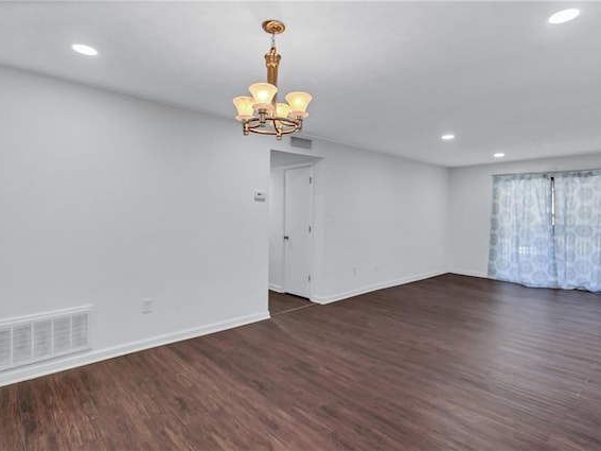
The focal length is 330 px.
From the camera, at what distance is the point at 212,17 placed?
75.8 inches

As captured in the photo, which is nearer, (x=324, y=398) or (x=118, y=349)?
(x=324, y=398)

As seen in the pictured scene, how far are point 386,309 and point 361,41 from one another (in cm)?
375

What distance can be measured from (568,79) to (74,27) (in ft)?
12.0

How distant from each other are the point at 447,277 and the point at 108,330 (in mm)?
6601

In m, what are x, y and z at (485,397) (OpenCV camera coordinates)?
(1.43, 1.32, 2.49)

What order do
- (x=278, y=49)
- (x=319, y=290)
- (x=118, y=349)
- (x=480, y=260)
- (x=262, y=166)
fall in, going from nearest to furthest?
(x=278, y=49) → (x=118, y=349) → (x=262, y=166) → (x=319, y=290) → (x=480, y=260)

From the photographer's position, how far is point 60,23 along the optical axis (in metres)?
2.06

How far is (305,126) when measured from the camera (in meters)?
4.30

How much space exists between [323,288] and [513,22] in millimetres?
4019

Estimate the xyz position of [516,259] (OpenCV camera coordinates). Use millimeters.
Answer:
(4502, 706, 6699)

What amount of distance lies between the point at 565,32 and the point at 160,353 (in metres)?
4.12

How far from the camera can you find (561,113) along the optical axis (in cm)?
354

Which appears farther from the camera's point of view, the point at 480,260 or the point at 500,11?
the point at 480,260

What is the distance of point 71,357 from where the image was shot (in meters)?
2.98

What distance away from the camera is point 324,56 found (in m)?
2.36

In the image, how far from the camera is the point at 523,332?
3.88 metres

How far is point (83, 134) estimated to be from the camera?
9.95 ft

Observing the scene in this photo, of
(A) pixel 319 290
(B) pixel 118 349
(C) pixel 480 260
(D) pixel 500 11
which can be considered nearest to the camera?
(D) pixel 500 11

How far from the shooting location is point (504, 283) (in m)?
6.62

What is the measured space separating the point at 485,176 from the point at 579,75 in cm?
503

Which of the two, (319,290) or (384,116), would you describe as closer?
(384,116)

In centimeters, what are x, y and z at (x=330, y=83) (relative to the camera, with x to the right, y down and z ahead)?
(26, -123, 284)
